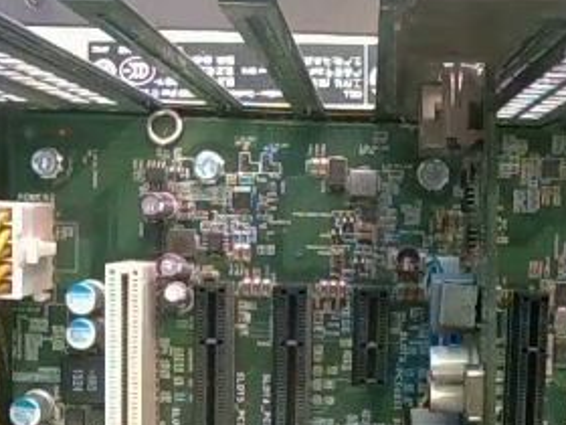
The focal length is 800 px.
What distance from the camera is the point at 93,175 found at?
216 millimetres

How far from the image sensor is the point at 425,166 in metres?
0.206

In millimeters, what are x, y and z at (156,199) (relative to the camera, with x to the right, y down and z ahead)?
(-32, -3, 212)

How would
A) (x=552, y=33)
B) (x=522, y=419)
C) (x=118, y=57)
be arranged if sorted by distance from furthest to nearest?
(x=522, y=419), (x=118, y=57), (x=552, y=33)

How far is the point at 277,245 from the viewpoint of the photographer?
211 mm

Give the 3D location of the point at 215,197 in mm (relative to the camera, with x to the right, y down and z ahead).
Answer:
(-17, -4, 213)

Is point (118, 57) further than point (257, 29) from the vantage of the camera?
Yes

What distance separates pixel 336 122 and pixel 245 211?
0.033m

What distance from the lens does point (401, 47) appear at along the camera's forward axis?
12.3 centimetres

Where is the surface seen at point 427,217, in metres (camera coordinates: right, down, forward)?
(0.038, 0.001, 0.207)

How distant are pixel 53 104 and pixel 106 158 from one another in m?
0.019

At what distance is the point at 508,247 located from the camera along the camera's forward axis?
204mm

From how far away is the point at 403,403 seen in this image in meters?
0.206

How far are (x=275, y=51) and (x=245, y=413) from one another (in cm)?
11.1

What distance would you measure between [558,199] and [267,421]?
0.097 m

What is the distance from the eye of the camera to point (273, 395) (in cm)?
21.0

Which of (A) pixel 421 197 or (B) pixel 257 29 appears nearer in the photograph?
(B) pixel 257 29

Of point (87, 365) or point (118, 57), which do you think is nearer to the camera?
point (118, 57)

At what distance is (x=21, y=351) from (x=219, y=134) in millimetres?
77

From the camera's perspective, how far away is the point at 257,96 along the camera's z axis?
19.2 cm

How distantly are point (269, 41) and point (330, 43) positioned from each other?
0.010 metres

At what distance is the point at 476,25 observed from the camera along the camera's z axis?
108 mm

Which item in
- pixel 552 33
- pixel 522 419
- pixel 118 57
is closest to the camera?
pixel 552 33
